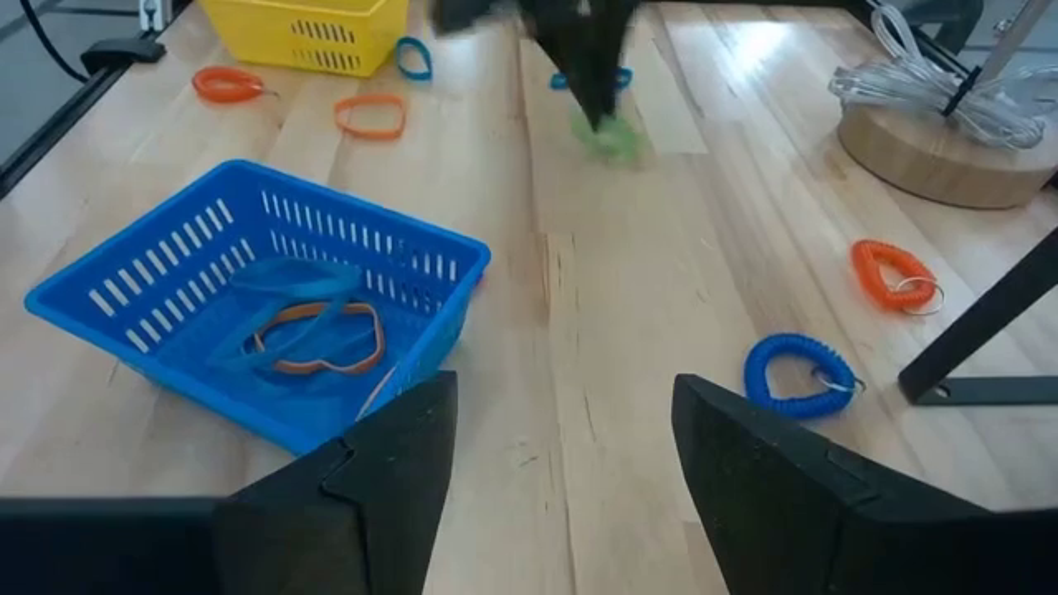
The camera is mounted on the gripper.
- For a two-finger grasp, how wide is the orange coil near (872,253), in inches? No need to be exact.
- roughly 2in
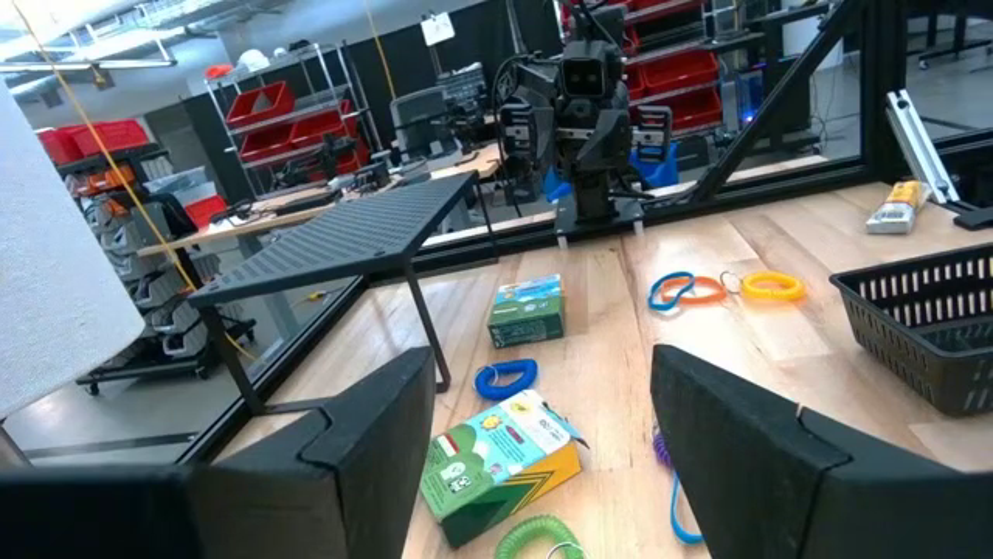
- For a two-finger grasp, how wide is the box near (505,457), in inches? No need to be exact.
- roughly 4in
